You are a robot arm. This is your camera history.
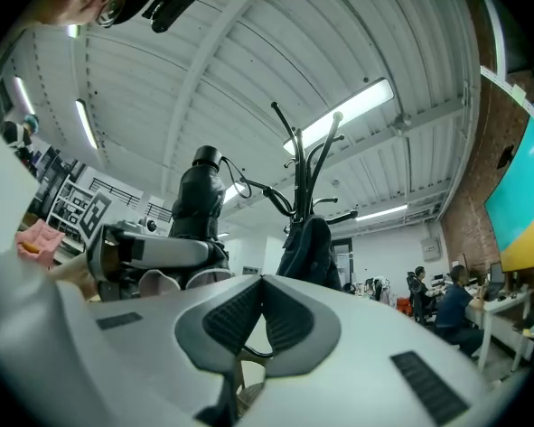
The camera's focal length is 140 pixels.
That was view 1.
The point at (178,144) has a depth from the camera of 1.9 meters.
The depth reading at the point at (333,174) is 2.2 meters.
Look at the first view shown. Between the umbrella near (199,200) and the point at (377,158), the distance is 2.5 meters.
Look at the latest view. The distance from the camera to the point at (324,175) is 2.3 meters.
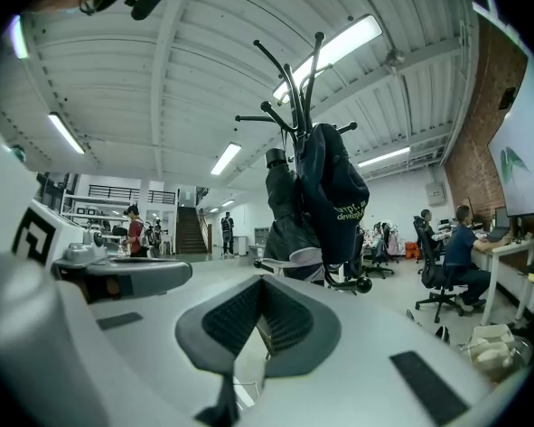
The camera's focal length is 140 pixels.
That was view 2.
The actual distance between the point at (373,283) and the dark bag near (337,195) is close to 3.0 meters.
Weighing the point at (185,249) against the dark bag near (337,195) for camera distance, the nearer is the dark bag near (337,195).
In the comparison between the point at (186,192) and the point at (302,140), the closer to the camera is the point at (302,140).
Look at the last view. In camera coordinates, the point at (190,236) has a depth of 4.9 meters.
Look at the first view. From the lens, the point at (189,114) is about 1.4 meters away.
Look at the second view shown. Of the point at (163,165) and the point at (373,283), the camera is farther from the point at (163,165).
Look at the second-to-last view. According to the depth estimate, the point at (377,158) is 1.7 meters from the camera.
